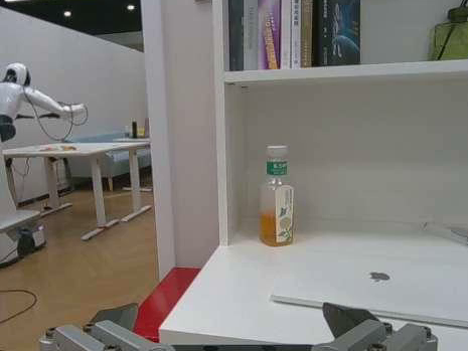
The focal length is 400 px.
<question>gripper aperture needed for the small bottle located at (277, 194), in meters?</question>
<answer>About 0.062 meters, judging by the image.</answer>
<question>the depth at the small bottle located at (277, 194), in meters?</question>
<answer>That's 0.730 meters.</answer>
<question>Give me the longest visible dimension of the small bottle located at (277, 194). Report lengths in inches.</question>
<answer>7.3 inches end to end.</answer>
